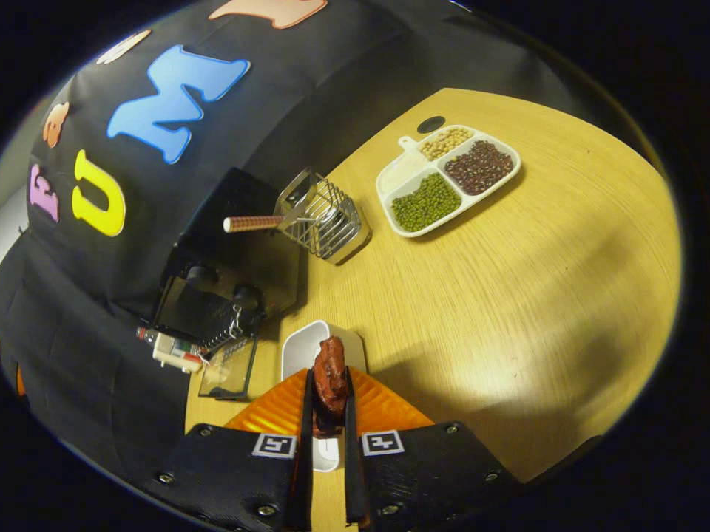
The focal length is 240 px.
**Work out how far the spot at (279, 120) is from the camera's viewpoint.**
390 mm.

**Give me the depth of the spot at (239, 236).**
280 mm.

**whats closer to the camera the spot at (387, 306) or the spot at (259, 372)**
The spot at (387, 306).

